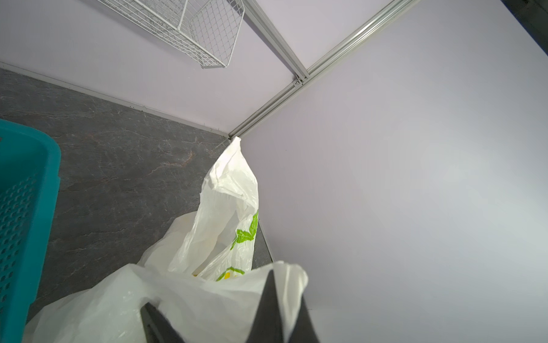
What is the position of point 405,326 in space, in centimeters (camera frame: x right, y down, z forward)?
(39.6, 43.6, 62.8)

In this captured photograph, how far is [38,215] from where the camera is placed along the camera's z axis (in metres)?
0.250

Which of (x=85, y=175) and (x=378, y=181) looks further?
(x=378, y=181)

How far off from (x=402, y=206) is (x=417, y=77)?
382 millimetres

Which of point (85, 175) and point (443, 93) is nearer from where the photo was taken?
point (85, 175)

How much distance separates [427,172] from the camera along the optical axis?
2.021ft

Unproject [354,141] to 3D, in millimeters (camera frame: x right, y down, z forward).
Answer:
(282, -98, 714)

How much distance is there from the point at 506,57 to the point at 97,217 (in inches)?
41.01

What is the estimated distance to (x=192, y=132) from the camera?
2.310 ft

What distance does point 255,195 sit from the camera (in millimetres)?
260

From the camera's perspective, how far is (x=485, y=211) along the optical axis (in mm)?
554

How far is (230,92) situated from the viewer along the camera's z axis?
2.322 feet

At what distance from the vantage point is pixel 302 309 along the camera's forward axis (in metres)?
0.071

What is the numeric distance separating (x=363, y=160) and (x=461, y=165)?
0.261 meters

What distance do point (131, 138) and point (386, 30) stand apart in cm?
84.4

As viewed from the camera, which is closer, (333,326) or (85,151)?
(85,151)

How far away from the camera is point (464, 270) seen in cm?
57.1
